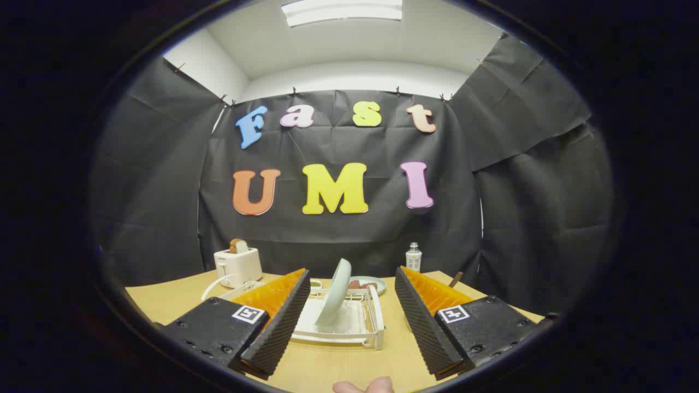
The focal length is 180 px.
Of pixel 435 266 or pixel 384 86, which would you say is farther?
pixel 384 86

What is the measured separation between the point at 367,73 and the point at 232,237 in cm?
180.5

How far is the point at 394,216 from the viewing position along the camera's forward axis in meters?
0.918

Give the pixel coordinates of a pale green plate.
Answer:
[336,292]

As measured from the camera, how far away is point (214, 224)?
798 millimetres

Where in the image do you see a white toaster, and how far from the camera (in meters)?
(237, 266), 0.490 meters

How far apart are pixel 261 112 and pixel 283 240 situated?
3.359ft

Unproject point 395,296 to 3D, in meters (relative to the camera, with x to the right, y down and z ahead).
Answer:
(0.138, 0.367, 0.493)

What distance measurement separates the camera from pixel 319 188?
0.937 metres

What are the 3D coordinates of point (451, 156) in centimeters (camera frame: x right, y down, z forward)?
(63.3, -32.6, 98.4)

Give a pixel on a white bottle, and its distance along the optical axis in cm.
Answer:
(413, 256), 57.4 cm

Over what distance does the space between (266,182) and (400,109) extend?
106.1 cm

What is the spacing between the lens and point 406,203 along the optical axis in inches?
36.83

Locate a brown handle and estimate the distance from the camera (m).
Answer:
(456, 279), 0.311 m

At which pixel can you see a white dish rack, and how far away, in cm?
(357, 322), 33.2 cm

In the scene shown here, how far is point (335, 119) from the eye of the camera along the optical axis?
3.372 feet

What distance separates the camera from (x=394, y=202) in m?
0.939

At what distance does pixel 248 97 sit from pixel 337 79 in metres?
0.795

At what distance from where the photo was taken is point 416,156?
3.285ft

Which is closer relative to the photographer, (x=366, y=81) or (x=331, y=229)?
(x=331, y=229)

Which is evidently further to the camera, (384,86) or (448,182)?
(384,86)

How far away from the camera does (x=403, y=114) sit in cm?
107.3
